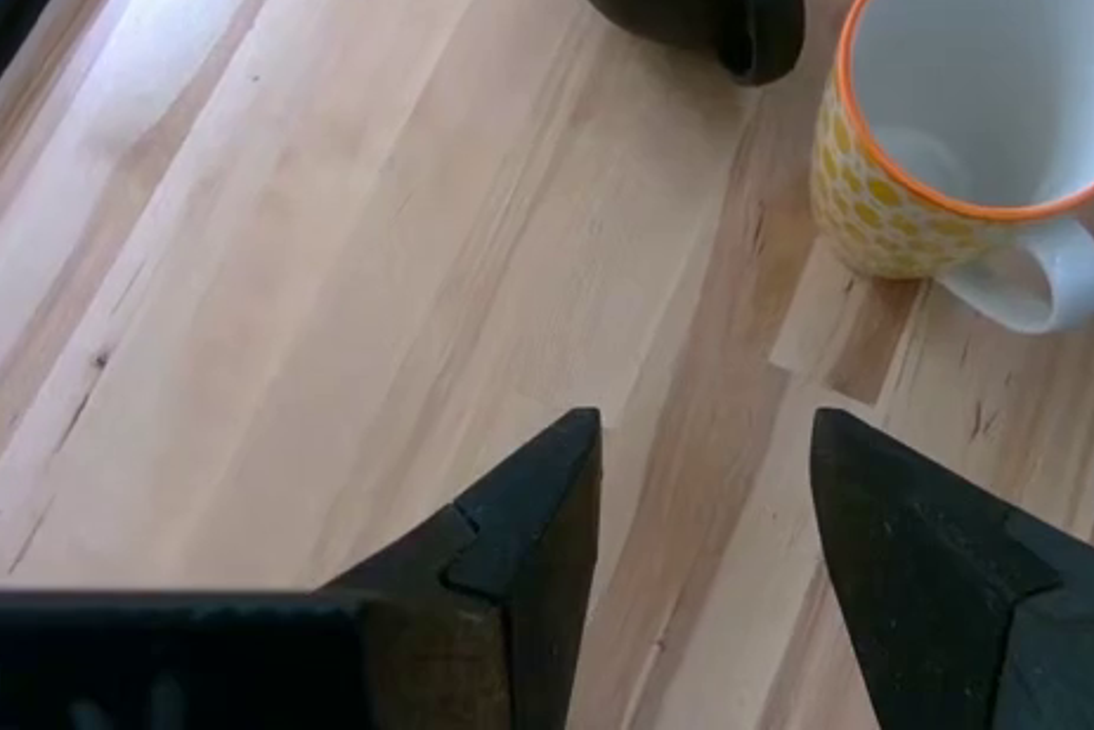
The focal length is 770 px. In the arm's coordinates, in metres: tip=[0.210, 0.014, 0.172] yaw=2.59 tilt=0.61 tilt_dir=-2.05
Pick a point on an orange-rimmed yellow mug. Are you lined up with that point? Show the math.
Orange-rimmed yellow mug: at (979, 105)
Where the gripper would land, going straight down: (704, 490)
Offset right in the image ≈ 0.100 m
Offset up in the image ≈ 0.131 m
Image right, in the arm's axes = (cos(yaw), sin(yaw)) = (cos(2.59), sin(2.59)) = (-0.852, 0.524)
Image up, in the arm's axes = (-sin(yaw), cos(yaw)) = (-0.524, -0.852)
Move = offset right × image right + offset up × image up = 0.100 × (-0.852, 0.524) + 0.131 × (-0.524, -0.852) = (-0.154, -0.059) m
Goal = tip + move = (0.210, 0.014) + (-0.154, -0.059) = (0.056, -0.045) m
Distance to move = √((-0.154)² + (-0.059)²) = 0.165 m
Lined up (within 0.02 m)? 0.165 ≥ 0.02, so no
